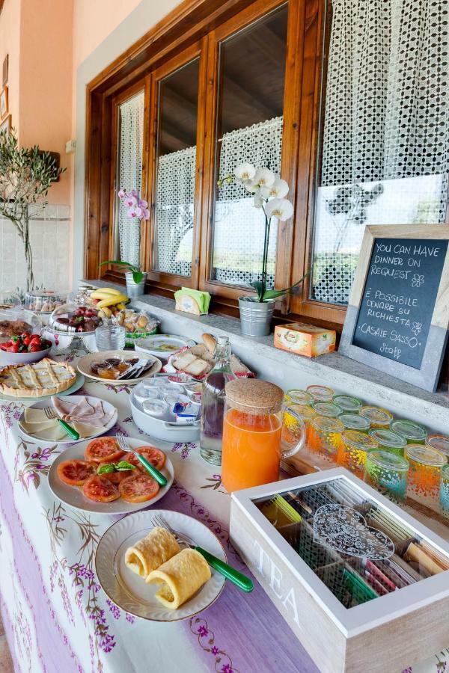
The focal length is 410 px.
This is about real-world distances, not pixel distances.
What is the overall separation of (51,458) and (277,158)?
1.12 m

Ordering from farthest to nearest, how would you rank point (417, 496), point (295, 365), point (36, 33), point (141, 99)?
point (36, 33)
point (141, 99)
point (295, 365)
point (417, 496)

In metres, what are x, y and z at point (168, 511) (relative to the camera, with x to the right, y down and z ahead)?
(-0.09, 0.27, 0.63)

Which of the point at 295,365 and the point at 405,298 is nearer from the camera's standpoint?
the point at 405,298

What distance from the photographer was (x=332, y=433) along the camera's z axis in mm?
765

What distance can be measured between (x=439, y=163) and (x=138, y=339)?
1.14m

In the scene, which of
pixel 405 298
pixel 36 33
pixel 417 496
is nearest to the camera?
pixel 417 496

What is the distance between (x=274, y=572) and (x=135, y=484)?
0.31m

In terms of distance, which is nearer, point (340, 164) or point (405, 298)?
point (405, 298)

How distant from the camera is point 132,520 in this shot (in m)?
0.61

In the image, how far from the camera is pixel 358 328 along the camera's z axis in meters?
1.02

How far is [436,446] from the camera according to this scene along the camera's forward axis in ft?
2.37

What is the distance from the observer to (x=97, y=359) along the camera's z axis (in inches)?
53.5

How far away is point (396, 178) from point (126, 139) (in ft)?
5.97

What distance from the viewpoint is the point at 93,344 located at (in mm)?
1525

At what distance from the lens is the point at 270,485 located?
59 centimetres

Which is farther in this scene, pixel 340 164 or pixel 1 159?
pixel 1 159

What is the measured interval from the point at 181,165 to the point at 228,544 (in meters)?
1.67

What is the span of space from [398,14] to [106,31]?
182cm

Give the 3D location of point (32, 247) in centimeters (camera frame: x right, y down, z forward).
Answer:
(-130, -60, 275)

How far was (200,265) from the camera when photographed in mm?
1715

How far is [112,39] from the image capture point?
2.11 meters

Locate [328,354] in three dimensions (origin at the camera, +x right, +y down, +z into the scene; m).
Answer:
(0.27, 0.05, 1.06)
